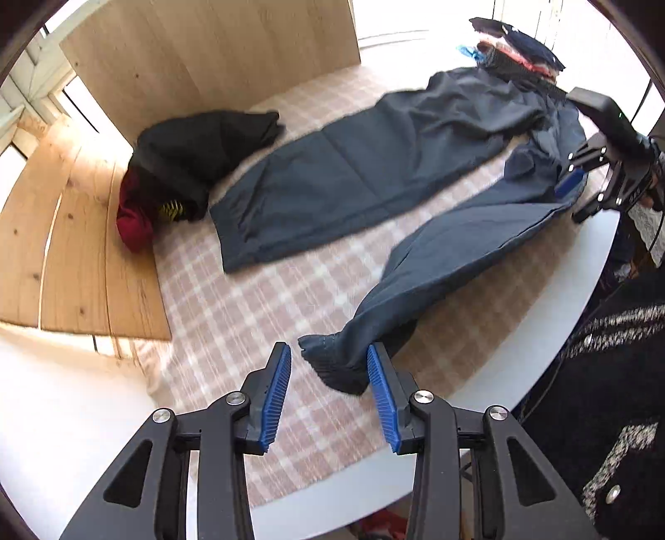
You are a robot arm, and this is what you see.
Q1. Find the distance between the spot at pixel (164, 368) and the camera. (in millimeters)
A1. 228

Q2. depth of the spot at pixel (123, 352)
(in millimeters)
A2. 237

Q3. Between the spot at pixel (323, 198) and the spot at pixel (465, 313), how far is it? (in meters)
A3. 0.213

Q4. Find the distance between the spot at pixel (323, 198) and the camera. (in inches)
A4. 12.1

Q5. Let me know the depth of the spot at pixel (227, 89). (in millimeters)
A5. 343

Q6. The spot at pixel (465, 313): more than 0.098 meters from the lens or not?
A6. Yep

